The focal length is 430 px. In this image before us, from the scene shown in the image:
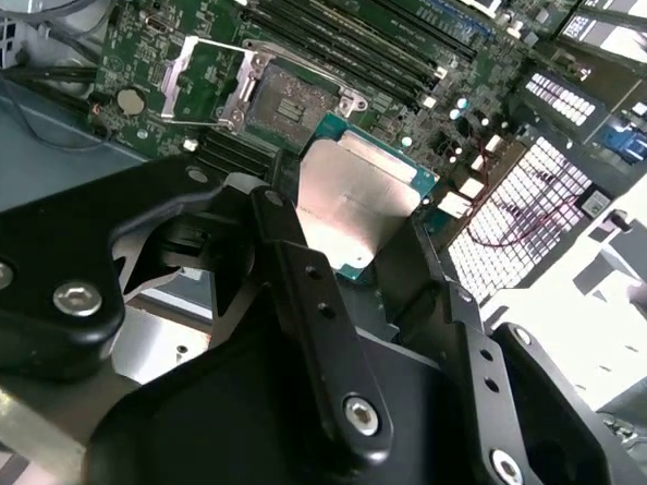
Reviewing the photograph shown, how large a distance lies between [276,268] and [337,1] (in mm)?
267

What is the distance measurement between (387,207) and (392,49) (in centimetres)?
20.4

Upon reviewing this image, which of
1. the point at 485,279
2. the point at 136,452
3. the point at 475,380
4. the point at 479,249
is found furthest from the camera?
the point at 479,249

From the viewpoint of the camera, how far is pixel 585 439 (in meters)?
0.086

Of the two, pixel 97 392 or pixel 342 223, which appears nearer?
pixel 97 392

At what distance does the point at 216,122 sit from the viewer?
338 millimetres

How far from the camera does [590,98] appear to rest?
9.52 inches

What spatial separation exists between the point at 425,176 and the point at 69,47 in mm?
320

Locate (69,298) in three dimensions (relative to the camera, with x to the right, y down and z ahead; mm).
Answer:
(-37, 8, 61)

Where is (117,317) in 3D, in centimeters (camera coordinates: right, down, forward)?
(-3.0, 1.1, 6.3)

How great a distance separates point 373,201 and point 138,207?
83 millimetres

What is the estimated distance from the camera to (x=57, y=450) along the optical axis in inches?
2.24

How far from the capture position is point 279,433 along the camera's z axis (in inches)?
2.43

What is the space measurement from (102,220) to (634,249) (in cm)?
41.3

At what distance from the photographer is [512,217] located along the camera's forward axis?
29.8 cm

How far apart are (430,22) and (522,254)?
17.0 cm

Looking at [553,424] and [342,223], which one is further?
[342,223]

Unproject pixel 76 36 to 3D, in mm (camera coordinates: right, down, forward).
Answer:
(-187, -156, 317)

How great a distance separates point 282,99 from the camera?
32.7 centimetres

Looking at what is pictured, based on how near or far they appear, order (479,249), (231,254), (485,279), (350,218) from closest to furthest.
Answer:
1. (231,254)
2. (350,218)
3. (485,279)
4. (479,249)

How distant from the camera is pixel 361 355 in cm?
7.3

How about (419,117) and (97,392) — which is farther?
(419,117)

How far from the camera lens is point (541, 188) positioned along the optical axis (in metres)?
0.282
